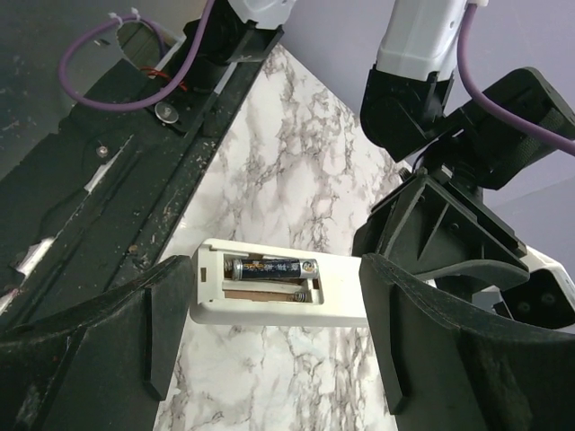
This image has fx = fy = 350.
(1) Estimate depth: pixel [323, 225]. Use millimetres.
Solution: 562 mm
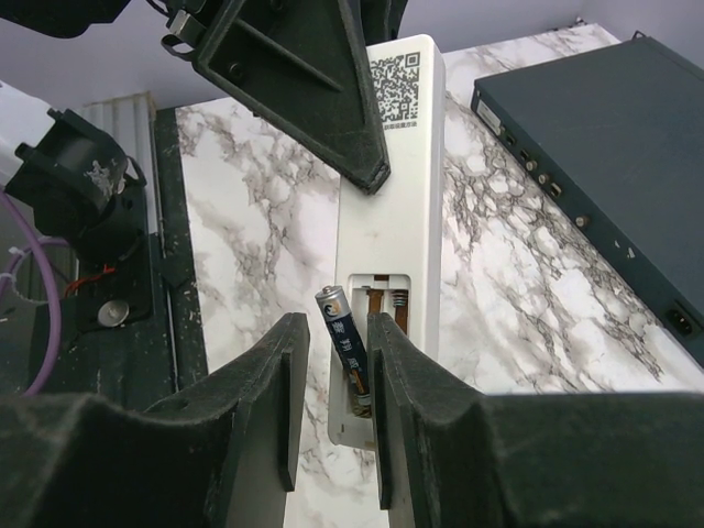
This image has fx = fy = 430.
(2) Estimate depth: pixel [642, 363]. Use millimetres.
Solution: 381 mm
